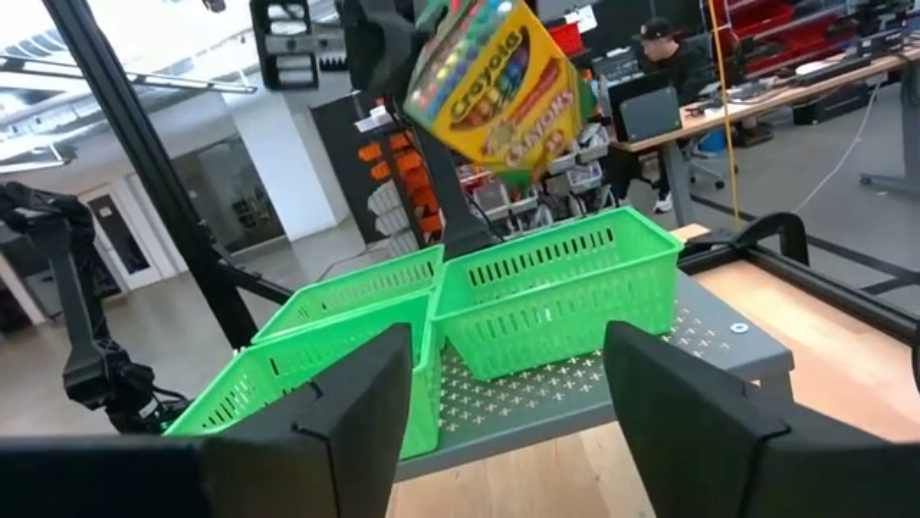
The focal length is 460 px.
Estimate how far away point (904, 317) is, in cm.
43.4
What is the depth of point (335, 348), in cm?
34.6
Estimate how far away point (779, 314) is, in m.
0.514
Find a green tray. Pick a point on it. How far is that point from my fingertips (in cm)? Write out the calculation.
Where the fingertips would meet: at (506, 339), depth: about 10.9 cm
Green tray: at (532, 294), depth: about 26.9 cm
Ahead = object depth - fingertip depth = 26.9 - 10.9 = 16.0 cm
Right of the fingertips: about 3.0 cm
Down from the fingertips: about 0.1 cm
Straight-line distance = sqrt(ahead^2 + right^2 + down^2) = sqrt(16.0^2 + 3.0^2 + 0.1^2) = 16.3 cm
